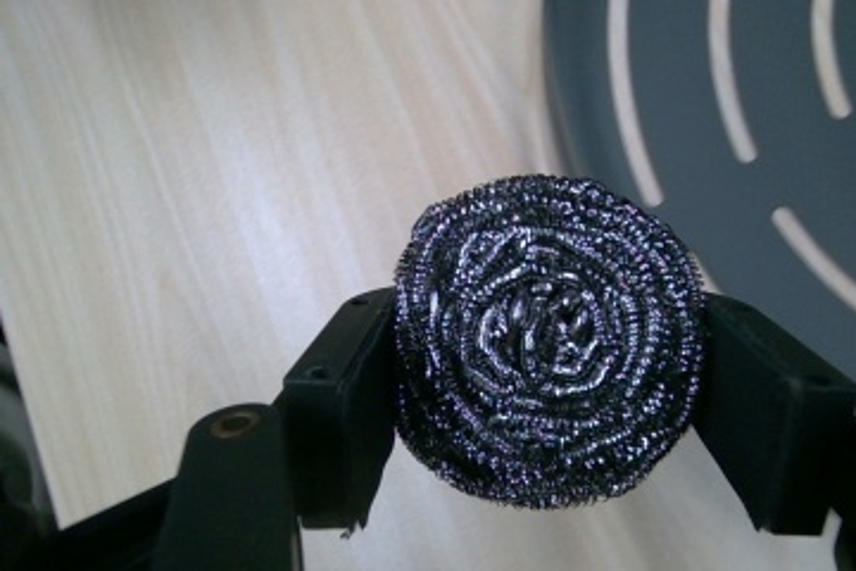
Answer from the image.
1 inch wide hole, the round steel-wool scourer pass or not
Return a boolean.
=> False
